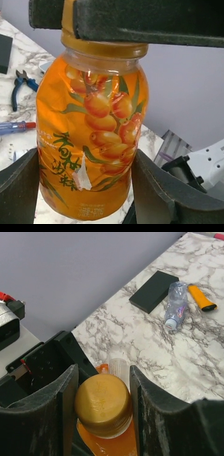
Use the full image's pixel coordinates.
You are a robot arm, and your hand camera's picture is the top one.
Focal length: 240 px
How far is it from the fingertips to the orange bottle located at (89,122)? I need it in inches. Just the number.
2.1
